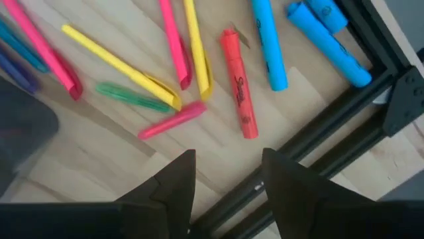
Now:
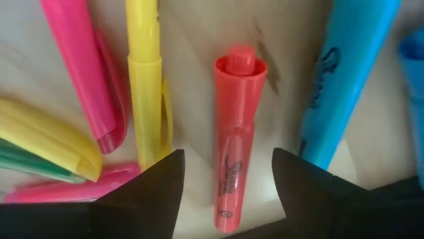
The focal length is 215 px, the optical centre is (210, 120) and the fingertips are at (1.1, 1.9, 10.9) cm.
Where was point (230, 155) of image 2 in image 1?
[236, 75]
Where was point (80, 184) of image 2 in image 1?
[172, 118]
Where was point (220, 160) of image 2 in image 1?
[232, 81]
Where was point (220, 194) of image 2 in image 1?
[239, 105]
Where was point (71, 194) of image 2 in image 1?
[169, 124]
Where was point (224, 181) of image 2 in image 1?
[238, 93]
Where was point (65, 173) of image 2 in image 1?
[166, 109]
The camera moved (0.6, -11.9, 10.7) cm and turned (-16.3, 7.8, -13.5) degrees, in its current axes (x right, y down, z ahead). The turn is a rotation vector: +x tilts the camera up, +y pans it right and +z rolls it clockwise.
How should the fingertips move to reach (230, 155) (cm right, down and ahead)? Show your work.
Match in image 1: (236, 75)
Lens distortion: small
With the camera's turn undone = (236, 75) rotated by (16.3, -7.8, 13.5) degrees = (226, 11)
Parallax in y = 11 − 155 = -144 px
Pixels from centre = 11 − 120 = -109 px
Depth = (focal length × move down − pixels from centre × move ahead) / parallax = (215 × (-11.9) − (-109) × 10.7) / (-144) = (-2558.5 − (-1166.3)) / (-144) = -1392.2 / (-144) = 9.7 cm
Right of the camera = (x − centre x) × depth / focal length = (230 − 210) × 9.7 / 215 = 0.9 cm
Down from the camera = (y − centre y) × depth / focal length = (155 − 120) × 9.7 / 215 = 1.6 cm
From the fingertips = (right, down, depth) − fingertips = (0.9, 1.6, 9.7) − (1.1, 1.9, 10.9) = (-0.2, -0.3, -1.2) cm
Would closing now pinch that exact spot? yes
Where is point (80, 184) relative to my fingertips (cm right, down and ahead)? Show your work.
Match in image 1: (172, 118)
Lens distortion: small
With the camera's turn undone = (172, 118) rotated by (16.3, -7.8, 13.5) degrees = (147, 41)
Parallax in y = 41 − 184 = -143 px
Pixels from centre = 41 − 120 = -79 px
Depth = (focal length × move down − pixels from centre × move ahead) / parallax = (215 × (-11.9) − (-79) × 10.7) / (-143) = (-2558.5 − (-845.3)) / (-143) = -1713.2 / (-143) = 12.0 cm
Right of the camera = (x − centre x) × depth / focal length = (80 − 210) × 12.0 / 215 = -7.3 cm
Down from the camera = (y − centre y) × depth / focal length = (184 − 120) × 12.0 / 215 = 3.6 cm
From the fingertips = (right, down, depth) − fingertips = (-7.3, 3.6, 12.0) − (1.1, 1.9, 10.9) = (-8.4, 1.7, 1.1) cm
Would closing now pinch that exact spot? no
